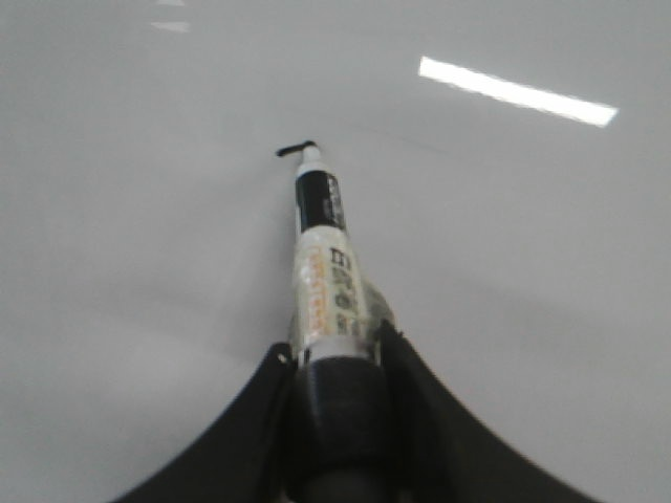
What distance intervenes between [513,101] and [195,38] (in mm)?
119

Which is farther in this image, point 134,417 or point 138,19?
point 134,417

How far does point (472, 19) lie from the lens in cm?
18.1

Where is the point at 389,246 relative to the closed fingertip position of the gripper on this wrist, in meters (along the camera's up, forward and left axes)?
(0.029, 0.078, -0.019)

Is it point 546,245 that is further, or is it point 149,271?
point 149,271

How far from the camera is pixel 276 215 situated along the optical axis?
20.1cm

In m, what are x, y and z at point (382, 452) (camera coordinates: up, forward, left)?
(-0.029, 0.072, -0.007)

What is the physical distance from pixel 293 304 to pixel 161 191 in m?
0.069

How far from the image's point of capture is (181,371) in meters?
0.223

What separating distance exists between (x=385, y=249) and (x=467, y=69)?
0.070 m

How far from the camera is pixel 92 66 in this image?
0.204 meters

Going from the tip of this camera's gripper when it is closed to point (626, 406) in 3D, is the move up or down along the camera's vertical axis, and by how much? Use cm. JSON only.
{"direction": "down", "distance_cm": 3.0}

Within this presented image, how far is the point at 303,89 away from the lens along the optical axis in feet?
0.630

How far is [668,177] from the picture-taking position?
0.570 ft

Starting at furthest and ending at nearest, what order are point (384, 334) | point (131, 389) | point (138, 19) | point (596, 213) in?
point (131, 389) > point (138, 19) > point (596, 213) > point (384, 334)

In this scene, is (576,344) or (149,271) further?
(149,271)

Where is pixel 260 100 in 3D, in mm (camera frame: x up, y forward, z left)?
(53, 195, 27)

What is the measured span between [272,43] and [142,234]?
92mm

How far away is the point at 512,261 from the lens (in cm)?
18.8

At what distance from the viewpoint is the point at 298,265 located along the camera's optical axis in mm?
138

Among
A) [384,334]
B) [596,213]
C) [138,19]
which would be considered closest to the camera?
[384,334]

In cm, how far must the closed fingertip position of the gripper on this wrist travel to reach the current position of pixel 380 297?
8.5

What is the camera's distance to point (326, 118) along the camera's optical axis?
19.2 centimetres

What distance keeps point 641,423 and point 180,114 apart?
20.8 centimetres

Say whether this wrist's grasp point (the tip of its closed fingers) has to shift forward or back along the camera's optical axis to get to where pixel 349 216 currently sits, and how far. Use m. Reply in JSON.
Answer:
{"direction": "forward", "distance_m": 0.079}

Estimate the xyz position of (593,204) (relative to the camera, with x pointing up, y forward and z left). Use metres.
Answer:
(0.012, 0.180, -0.090)

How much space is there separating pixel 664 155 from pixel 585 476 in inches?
4.86
